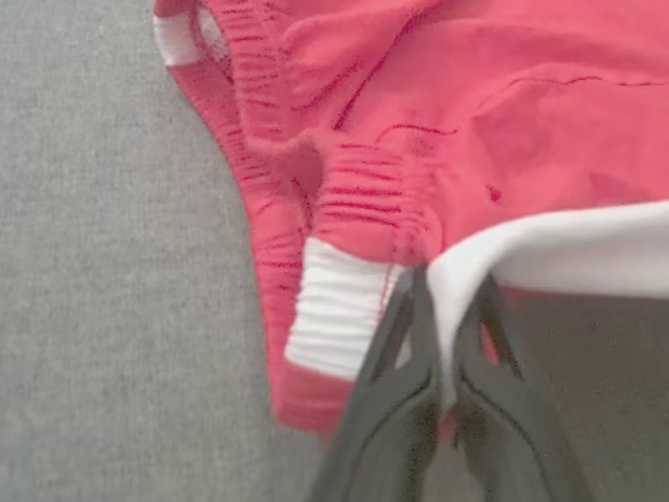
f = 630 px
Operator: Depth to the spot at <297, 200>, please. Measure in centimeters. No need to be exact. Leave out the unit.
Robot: 19
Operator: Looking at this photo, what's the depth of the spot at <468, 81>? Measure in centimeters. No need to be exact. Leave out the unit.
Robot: 24
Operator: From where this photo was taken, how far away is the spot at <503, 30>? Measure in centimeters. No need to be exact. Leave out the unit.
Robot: 25
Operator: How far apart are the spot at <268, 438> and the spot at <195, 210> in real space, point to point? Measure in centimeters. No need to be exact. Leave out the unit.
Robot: 8
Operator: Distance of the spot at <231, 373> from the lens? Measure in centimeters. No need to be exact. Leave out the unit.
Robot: 18
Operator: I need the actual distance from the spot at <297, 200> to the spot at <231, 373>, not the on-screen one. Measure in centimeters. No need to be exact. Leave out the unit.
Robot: 5
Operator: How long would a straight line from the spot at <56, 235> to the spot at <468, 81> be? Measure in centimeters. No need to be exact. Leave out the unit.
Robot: 15
